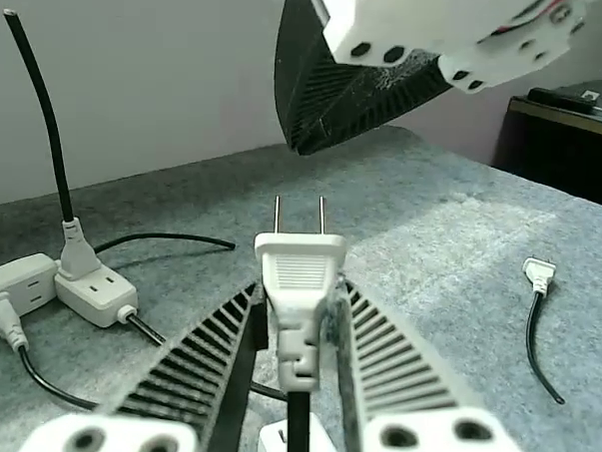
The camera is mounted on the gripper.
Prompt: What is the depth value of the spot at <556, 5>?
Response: about 0.118 m

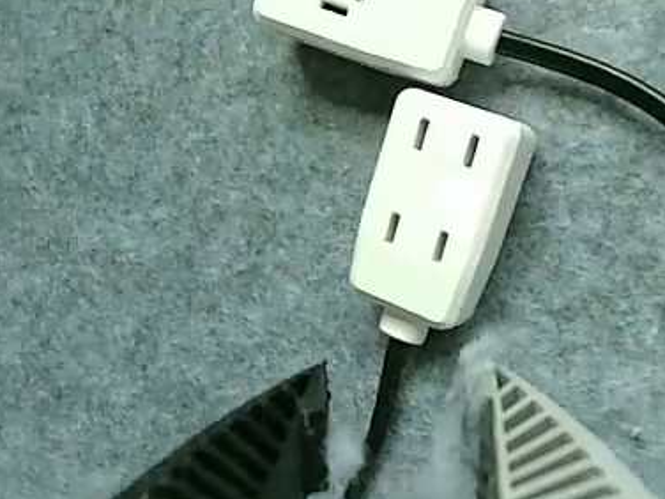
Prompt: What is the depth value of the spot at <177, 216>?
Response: about 0.221 m

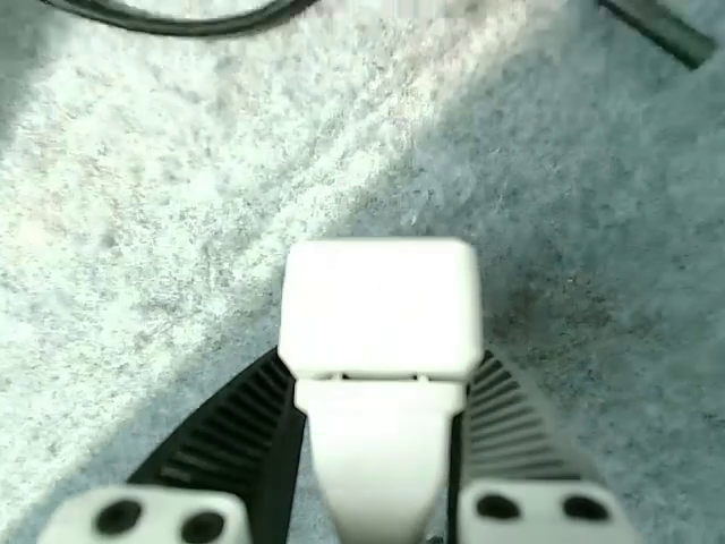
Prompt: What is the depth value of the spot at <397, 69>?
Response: about 0.126 m

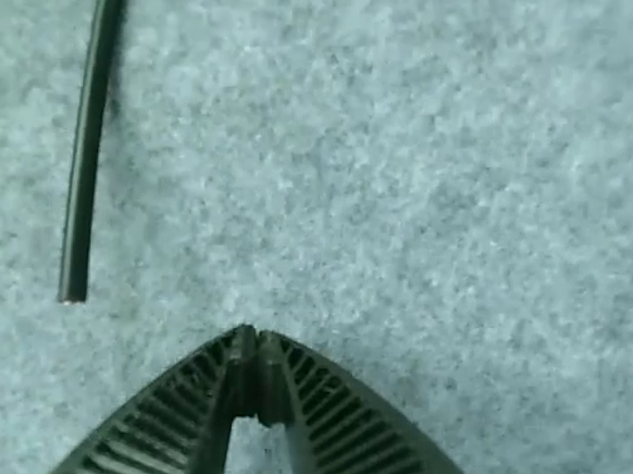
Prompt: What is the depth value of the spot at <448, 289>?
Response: about 0.142 m

